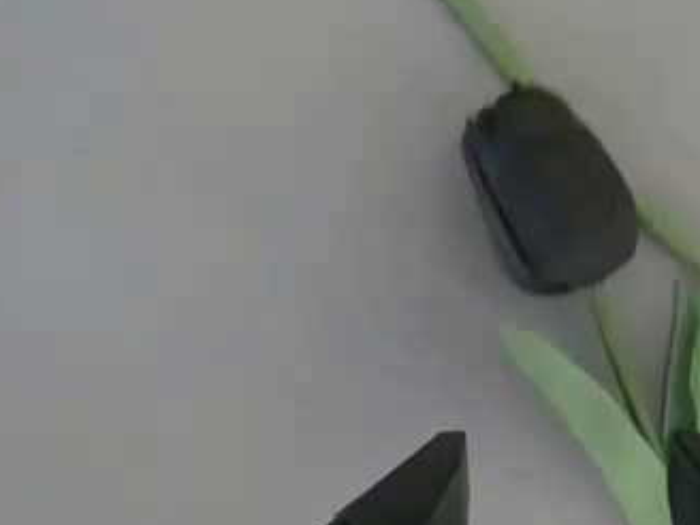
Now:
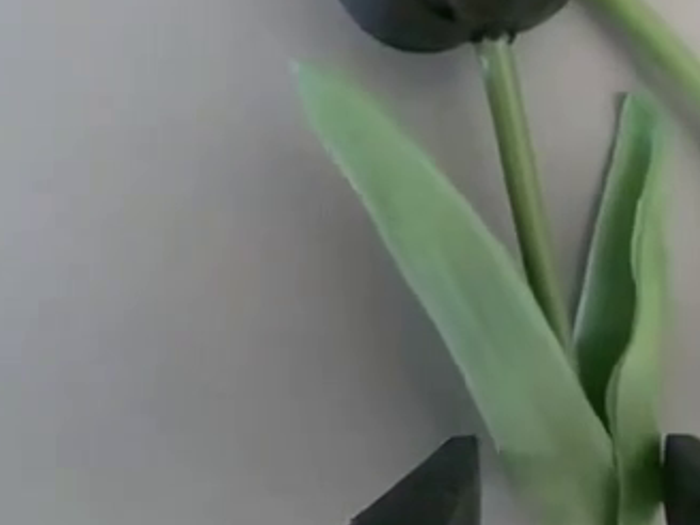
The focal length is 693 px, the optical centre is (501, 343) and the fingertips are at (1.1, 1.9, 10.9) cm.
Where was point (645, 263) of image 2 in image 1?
out of view
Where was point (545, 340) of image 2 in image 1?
[654, 453]
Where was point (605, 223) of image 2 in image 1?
[680, 369]
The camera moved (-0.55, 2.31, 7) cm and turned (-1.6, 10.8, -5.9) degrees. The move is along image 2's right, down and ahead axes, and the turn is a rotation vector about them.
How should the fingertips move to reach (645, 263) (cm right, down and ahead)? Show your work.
Match in image 1: out of view, so can't triangulate
Depth by eye ≈ 10.2 cm
Right of the camera = (x - centre x) · depth / focal length = (645 - 501) · 10.2 / 693 = 2.1 cm
Down from the camera = (y - centre y) · depth / focal length = (263 - 343) · 10.2 / 693 = -1.2 cm
Offset = (right, down, depth) - fingertips = (2.1, -1.2, 10.2) - (1.1, 1.9, 10.9) = (1.0, -3.1, -0.7) cm
Between the fingers? no
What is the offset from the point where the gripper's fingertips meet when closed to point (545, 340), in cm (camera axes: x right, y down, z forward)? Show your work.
Match in image 1: (654, 453)
Lens distortion: small
With the camera's turn undone = (654, 453) rotated by (1.6, -10.8, 5.9) degrees = (510, 439)
Disparity in y = 439 - 340 = 99 px
Pixels from centre = 439 - 343 = 96 px
Depth = (focal length · move down - pixels from centre · move ahead) / disparity = (693 · 2.31 - 96 · 7) / 99 = (1600.83 - 672) / 99 = 928.83 / 99 = 9.4 cm
Right of the camera = (x - centre x) · depth / focal length = (545 - 501) · 9.4 / 693 = 0.6 cm
Down from the camera = (y - centre y) · depth / focal length = (340 - 343) · 9.4 / 693 = 0.0 cm
Offset = (right, down, depth) - fingertips = (0.6, 0.0, 9.4) - (1.1, 1.9, 10.9) = (-0.5, -1.9, -1.5) cm
Between the fingers? no
